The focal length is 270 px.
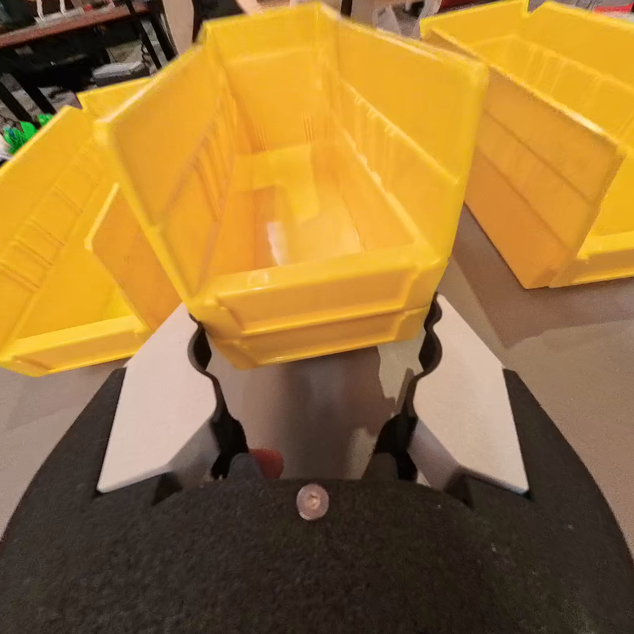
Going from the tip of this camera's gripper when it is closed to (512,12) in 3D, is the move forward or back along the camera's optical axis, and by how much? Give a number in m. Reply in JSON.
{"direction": "forward", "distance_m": 0.113}

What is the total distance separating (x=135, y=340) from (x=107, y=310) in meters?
0.103

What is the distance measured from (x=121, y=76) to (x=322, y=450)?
0.583 metres

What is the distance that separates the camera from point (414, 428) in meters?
0.069

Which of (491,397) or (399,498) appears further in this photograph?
(491,397)

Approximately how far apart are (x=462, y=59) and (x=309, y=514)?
0.113 meters

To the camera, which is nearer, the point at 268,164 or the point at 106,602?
the point at 106,602

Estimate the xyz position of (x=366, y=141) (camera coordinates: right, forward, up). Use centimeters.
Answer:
(2.7, 14.6, 9.6)

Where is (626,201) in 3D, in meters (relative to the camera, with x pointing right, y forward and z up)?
(0.225, 0.193, 0.084)

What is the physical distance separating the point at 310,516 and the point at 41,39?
2.804 meters

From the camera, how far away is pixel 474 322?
188 mm

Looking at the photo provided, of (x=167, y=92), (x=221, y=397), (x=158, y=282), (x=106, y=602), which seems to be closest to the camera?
(x=106, y=602)

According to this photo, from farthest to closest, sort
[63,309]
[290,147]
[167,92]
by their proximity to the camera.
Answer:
1. [290,147]
2. [63,309]
3. [167,92]

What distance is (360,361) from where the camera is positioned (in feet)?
0.602

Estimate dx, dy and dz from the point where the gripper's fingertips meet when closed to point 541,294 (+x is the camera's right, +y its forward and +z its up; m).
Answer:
(0.162, 0.039, 0.002)

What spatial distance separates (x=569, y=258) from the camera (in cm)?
14.8

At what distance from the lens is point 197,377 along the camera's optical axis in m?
0.081

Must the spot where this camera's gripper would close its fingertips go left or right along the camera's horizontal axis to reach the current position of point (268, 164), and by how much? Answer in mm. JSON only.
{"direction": "left", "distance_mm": 50}

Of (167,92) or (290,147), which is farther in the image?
(290,147)

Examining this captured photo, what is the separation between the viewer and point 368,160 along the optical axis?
0.483ft

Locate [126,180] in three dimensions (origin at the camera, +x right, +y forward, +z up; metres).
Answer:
(-0.050, 0.069, 0.036)

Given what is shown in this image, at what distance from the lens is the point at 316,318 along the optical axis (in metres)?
0.111

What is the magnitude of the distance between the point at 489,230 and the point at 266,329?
21.6 centimetres

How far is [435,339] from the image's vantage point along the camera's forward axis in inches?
3.82

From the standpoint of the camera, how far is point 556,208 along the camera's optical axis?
15.1 centimetres

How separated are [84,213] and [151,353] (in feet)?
0.812

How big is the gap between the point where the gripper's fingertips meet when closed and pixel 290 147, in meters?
0.220
